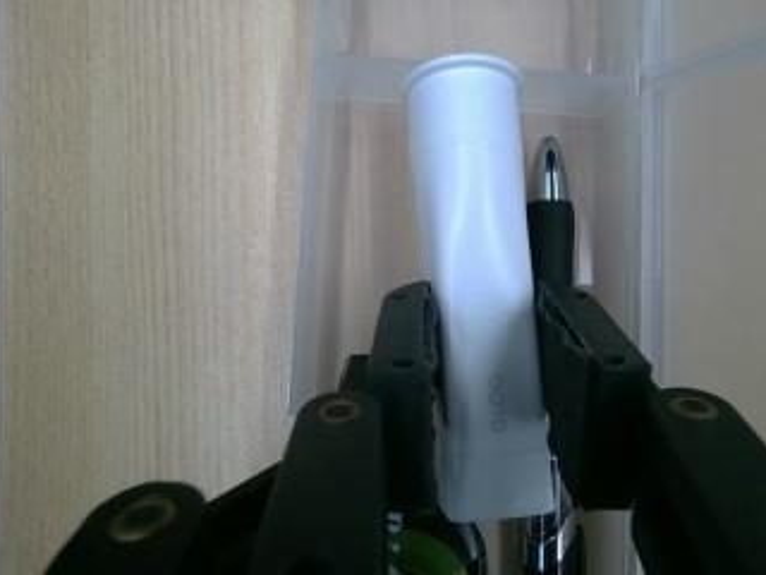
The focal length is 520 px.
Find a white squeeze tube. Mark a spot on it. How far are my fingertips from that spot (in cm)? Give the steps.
Where the fingertips would meet: pixel (480, 317), depth ≈ 11.2 cm
White squeeze tube: pixel (460, 89), depth ≈ 9.0 cm
Ahead = object depth − fingertip depth = 9.0 − 11.2 = -2.2 cm
Right of the fingertips ≈ -0.5 cm
Down from the fingertips ≈ -4.1 cm
Distance = √(ahead² + right² + down²) = √((-2.2)² + (-0.5)² + (-4.1)²) = 4.7 cm
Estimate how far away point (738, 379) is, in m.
0.130
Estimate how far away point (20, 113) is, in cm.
12.3
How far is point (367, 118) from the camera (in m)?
0.128
